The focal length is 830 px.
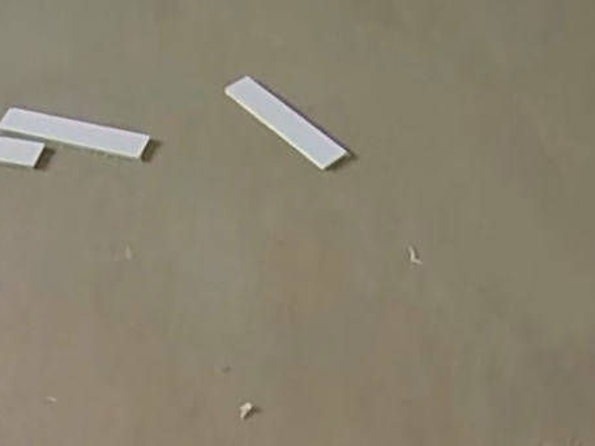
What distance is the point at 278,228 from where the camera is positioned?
74.5cm

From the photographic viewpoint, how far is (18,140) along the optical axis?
781 mm

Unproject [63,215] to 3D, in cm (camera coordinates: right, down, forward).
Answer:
(-20.6, -0.6, 72.5)

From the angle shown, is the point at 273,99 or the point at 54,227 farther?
the point at 273,99

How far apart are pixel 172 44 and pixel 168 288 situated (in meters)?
0.315

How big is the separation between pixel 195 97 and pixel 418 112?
22.5cm

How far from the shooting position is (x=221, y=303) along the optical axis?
2.276ft

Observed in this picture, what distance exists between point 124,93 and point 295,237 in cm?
25.1

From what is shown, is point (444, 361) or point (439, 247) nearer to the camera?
point (444, 361)

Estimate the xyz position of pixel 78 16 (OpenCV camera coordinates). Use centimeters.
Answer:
(-24.4, -23.1, 92.3)

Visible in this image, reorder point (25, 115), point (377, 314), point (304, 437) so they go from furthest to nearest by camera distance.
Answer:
1. point (25, 115)
2. point (377, 314)
3. point (304, 437)

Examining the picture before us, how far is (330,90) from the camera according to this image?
33.79 inches

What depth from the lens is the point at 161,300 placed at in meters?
0.689

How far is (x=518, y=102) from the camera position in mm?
830

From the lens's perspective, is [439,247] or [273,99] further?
[273,99]

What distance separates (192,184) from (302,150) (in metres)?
0.110

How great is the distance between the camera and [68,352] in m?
0.651

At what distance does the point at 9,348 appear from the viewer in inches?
25.77

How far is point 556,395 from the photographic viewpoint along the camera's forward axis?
0.637 metres

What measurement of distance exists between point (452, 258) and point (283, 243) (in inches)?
5.77

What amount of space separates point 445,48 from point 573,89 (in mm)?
144

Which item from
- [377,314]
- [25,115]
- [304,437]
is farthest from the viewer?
[25,115]

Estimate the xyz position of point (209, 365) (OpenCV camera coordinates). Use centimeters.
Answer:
(-6.9, 11.2, 64.9)
